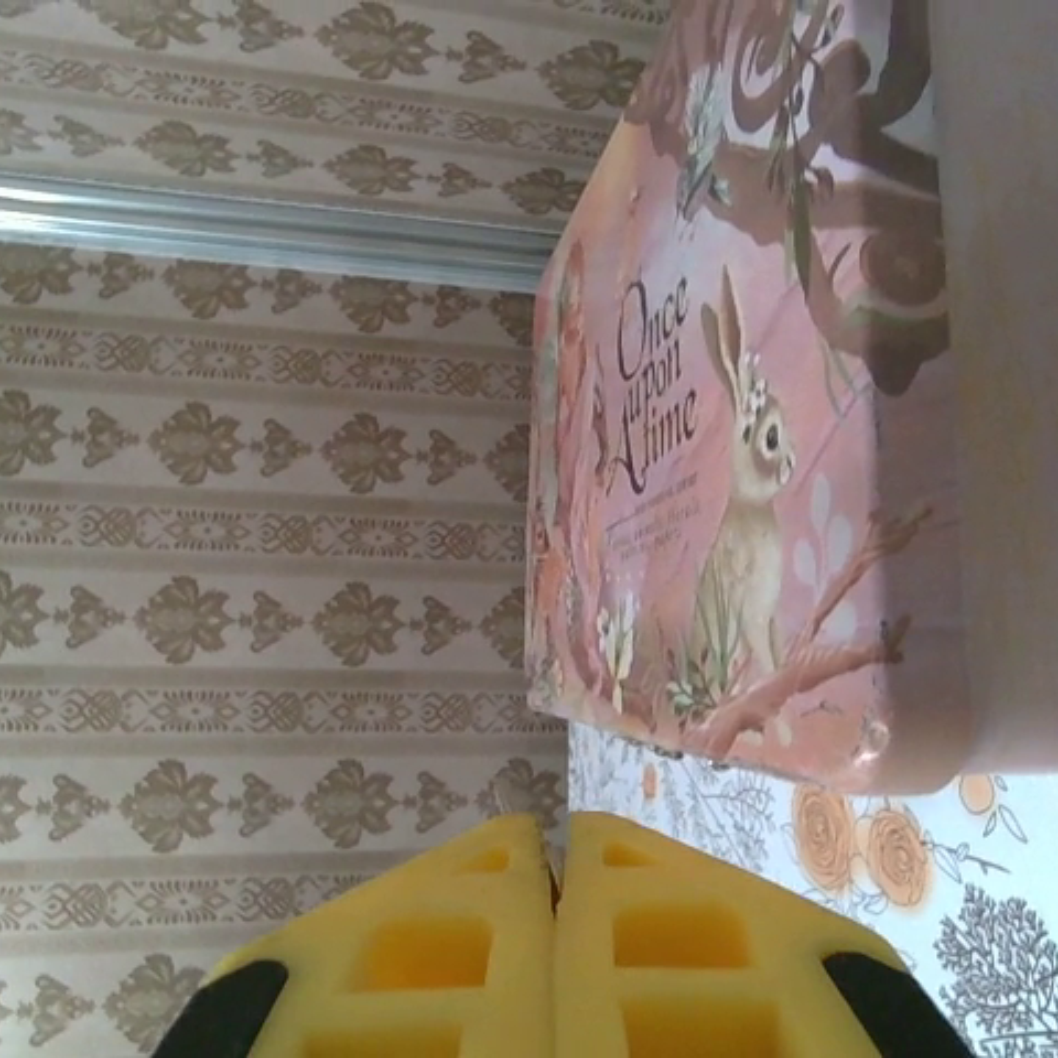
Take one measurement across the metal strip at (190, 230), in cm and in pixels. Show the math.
Physical size ≈ 4.9 cm
Endpoints: (187, 257), (194, 195)
Size in the image = √((194 - 187)² + (257 - 195)²) = 62 px
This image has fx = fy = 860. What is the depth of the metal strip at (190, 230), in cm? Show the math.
Distance = focal length × physical size / size in the image = 860 × 4.9 / 62 = 68.0 cm
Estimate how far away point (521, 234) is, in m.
0.742
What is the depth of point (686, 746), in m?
0.183
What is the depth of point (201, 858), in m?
0.652
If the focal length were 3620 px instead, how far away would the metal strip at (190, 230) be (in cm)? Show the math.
Distance = focal length × physical size / size in the image = 3620 × 4.9 / 62 = 286.1 cm
